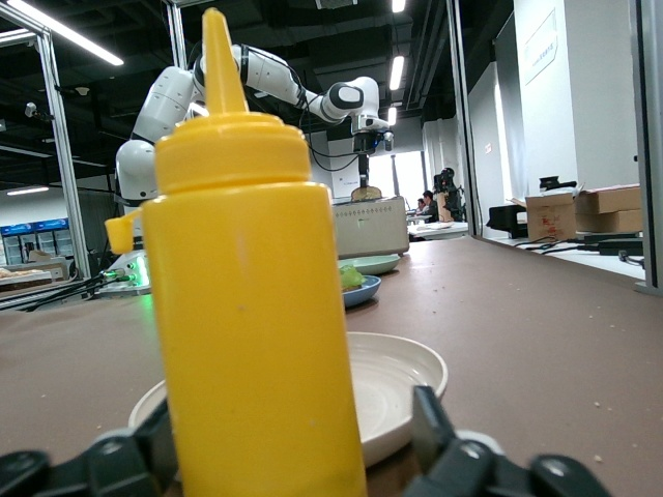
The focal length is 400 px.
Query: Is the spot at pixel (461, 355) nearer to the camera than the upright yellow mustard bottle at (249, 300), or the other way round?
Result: upright yellow mustard bottle at (249, 300)
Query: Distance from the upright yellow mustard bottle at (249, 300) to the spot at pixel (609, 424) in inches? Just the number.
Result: 9.0
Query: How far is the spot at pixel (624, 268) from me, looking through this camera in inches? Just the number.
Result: 26.1
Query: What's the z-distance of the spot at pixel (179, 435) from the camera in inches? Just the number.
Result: 3.7
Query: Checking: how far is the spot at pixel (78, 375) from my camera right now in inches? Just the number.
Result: 16.0
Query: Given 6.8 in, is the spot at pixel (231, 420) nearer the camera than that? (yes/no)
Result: Yes.
